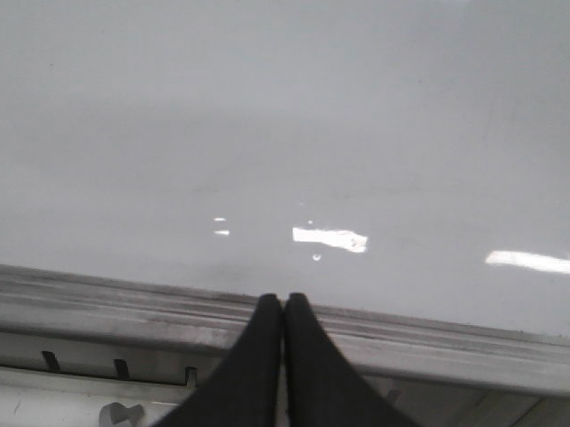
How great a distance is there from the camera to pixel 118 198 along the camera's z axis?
0.513ft

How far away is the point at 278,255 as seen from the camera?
159 mm

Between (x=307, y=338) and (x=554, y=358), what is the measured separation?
11.4 centimetres

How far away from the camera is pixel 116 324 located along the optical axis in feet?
0.482

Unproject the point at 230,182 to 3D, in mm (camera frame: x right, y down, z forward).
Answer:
(-20, -11, 159)

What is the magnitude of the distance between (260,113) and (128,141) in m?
0.048

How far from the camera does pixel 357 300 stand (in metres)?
0.158

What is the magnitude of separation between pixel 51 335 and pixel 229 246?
63 mm

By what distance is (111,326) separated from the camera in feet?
0.481

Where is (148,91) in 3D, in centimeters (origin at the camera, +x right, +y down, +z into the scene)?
(-4.7, -4.2, 15.4)

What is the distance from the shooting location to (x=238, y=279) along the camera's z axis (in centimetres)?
15.7

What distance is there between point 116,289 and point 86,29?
89 mm

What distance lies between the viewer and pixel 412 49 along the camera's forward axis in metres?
0.166

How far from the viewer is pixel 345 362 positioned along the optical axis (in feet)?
0.272

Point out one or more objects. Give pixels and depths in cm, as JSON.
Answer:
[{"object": "edge strip", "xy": [430, 336], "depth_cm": 15.6}]
